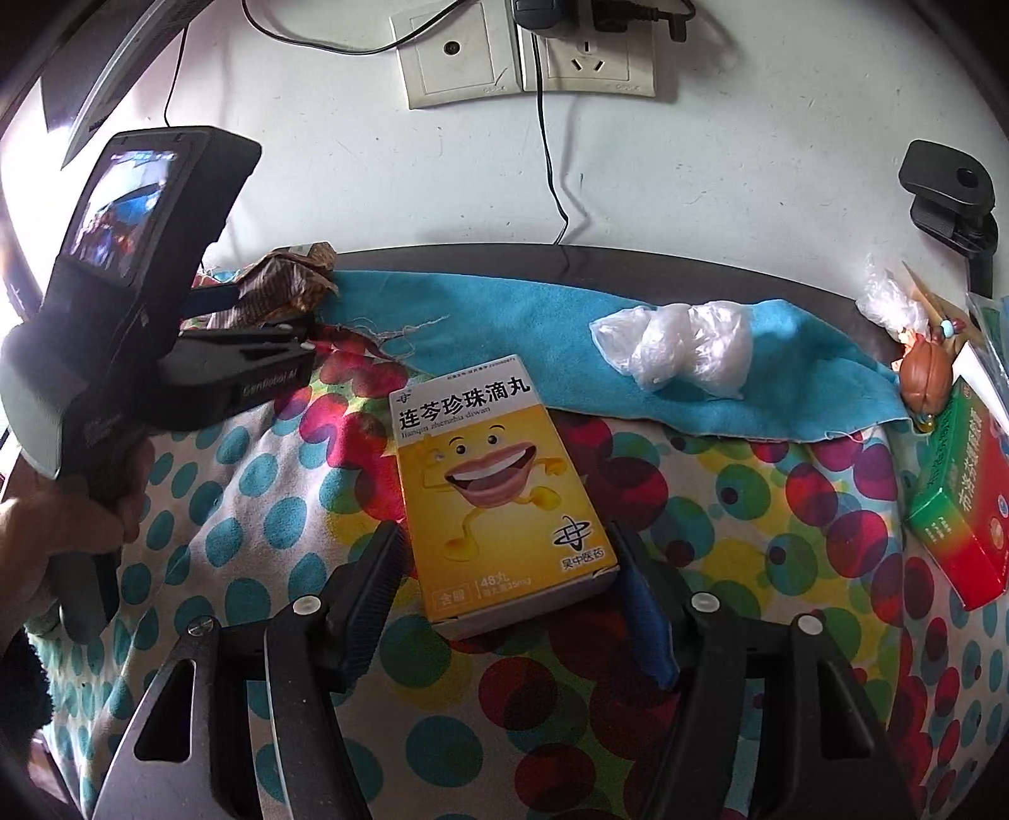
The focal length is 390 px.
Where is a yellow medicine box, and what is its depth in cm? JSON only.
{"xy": [506, 530], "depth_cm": 9.8}
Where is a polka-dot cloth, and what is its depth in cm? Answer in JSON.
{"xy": [537, 718], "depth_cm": 8.7}
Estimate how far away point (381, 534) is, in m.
0.100
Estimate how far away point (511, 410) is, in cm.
12.1
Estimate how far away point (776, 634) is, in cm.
6.1
